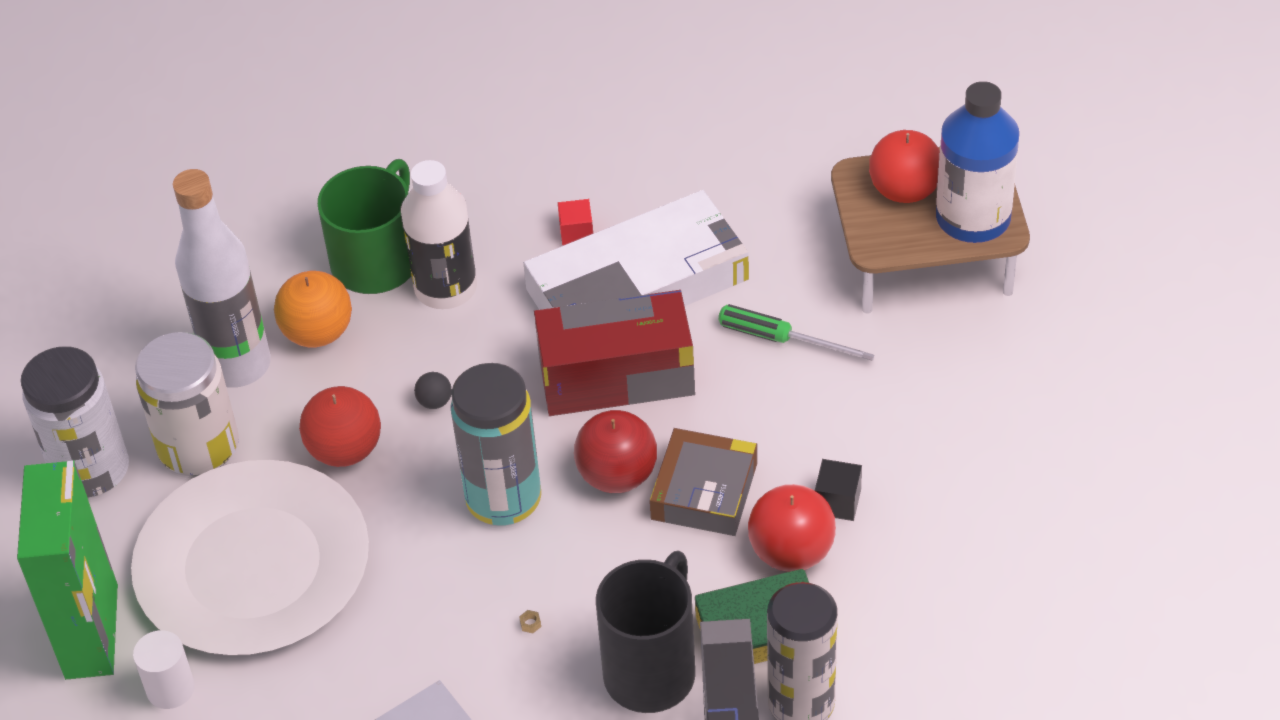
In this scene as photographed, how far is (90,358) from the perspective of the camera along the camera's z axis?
2127 millimetres

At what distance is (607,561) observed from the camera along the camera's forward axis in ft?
7.004

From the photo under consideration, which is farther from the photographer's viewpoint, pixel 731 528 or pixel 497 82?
pixel 497 82

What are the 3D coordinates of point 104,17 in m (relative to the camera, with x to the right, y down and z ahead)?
(-0.536, -0.343, 2.582)

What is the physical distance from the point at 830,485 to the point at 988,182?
0.295 meters

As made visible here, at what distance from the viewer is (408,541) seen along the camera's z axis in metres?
2.156

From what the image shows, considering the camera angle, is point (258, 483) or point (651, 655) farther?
point (258, 483)

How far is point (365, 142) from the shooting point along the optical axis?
8.055ft

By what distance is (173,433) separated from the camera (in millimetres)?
2159

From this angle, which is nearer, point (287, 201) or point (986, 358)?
point (986, 358)

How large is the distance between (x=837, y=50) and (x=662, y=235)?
1.058 ft

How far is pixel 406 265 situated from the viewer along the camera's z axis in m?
2.328

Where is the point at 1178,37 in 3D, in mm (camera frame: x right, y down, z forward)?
(521, -312, 2498)

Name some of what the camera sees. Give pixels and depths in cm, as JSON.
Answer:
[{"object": "plate", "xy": [250, 557], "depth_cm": 214.8}, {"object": "jar", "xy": [186, 403], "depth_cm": 213.4}]

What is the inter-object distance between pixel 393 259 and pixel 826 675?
1.952 feet

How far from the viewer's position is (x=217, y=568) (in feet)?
7.028

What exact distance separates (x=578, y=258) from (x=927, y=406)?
1.108 feet

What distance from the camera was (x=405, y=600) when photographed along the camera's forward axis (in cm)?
211.9
